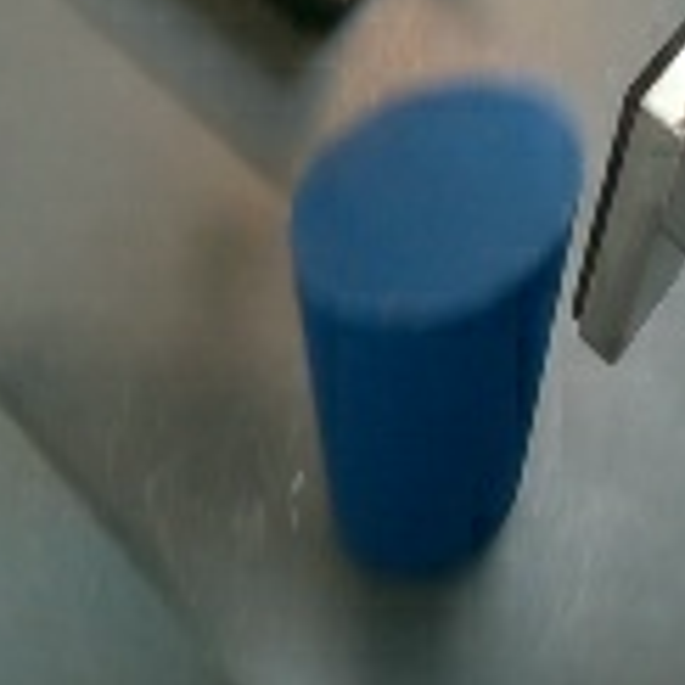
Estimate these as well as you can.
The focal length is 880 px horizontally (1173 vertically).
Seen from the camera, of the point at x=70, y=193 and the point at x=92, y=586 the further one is the point at x=70, y=193.
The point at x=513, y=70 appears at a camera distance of 0.288 m.
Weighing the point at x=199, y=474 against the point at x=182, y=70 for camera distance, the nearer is the point at x=199, y=474.
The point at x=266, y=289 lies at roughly 0.264 m from the camera.
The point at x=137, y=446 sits 0.249 m from the camera.
